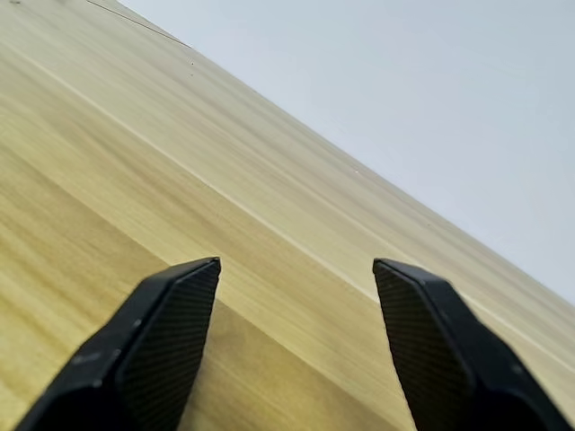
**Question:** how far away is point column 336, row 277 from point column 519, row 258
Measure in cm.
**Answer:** Approx. 42.8 centimetres

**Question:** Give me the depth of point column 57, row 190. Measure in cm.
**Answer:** Approx. 12.5 centimetres

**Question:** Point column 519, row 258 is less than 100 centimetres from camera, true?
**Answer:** Yes

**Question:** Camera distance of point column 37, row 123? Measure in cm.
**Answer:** Approx. 15.0 centimetres

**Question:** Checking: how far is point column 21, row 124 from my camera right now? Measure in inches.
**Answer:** Approx. 5.6 inches

